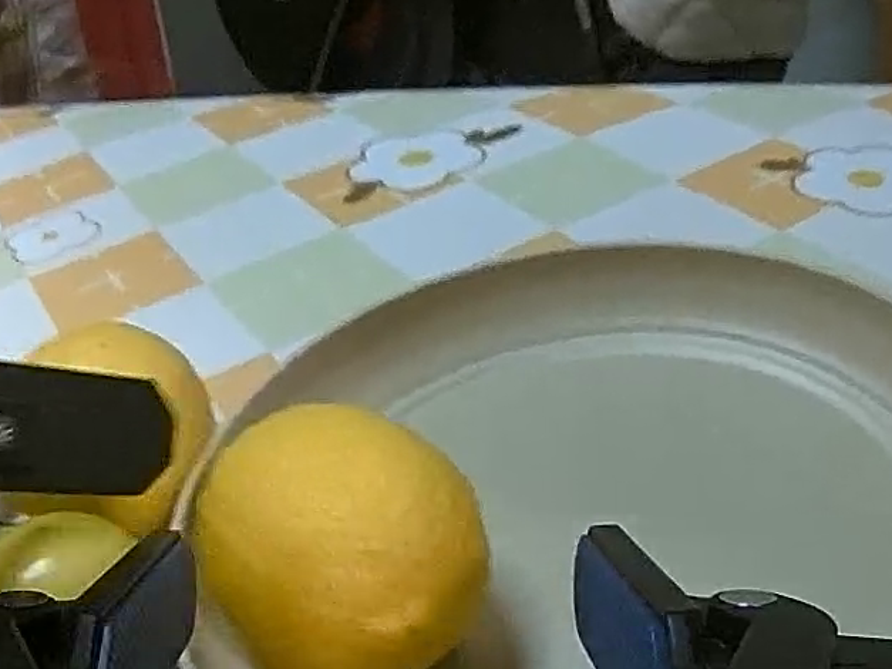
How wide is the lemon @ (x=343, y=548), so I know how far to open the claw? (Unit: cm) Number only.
5.4

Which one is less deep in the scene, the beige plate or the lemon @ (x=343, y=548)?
lemon

